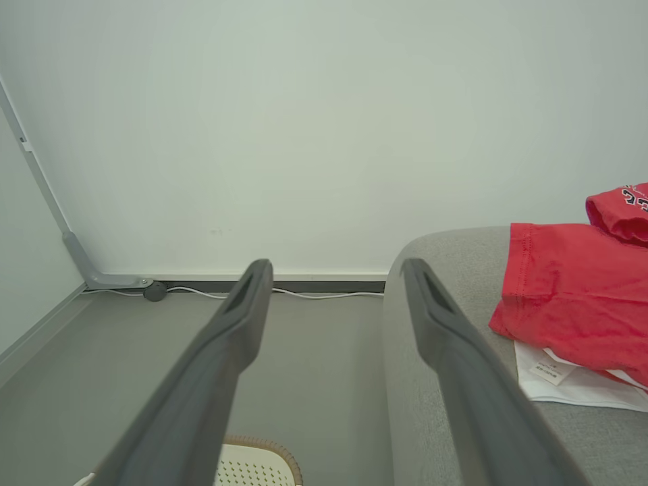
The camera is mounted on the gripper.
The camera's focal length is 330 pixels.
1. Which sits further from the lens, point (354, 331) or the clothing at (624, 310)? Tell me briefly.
Point (354, 331), I'd say.
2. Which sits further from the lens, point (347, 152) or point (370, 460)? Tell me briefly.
Point (347, 152), I'd say.
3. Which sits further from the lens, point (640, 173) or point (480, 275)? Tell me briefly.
Point (640, 173), I'd say.
